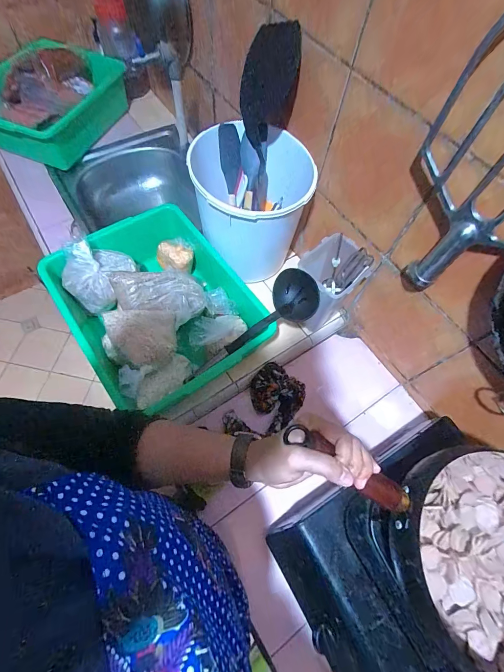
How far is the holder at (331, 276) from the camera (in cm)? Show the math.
Edge pixels: (367, 252), (302, 326)
True size: about 20.8 cm
Size in the image = sqrt((367 - 302)^2 + (326 - 252)^2) = 98 px
Focal length: about 310 px
Depth = focal length * true size / size in the image = 310 * 20.8 / 98 = 65.8 cm
